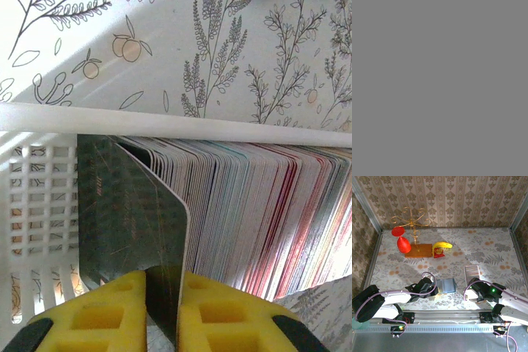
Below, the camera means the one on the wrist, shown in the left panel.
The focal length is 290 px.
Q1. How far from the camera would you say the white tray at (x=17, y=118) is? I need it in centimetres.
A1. Approximately 8 centimetres.

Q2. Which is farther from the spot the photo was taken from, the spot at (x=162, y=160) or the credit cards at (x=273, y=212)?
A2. The credit cards at (x=273, y=212) sits farther back.

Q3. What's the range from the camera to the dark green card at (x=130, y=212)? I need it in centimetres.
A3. 10 centimetres from the camera.

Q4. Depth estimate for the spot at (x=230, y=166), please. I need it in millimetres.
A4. Close to 106 millimetres.

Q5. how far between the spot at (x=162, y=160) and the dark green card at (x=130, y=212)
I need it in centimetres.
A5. Looks like 2 centimetres.

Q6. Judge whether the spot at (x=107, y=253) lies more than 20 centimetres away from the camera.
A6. No

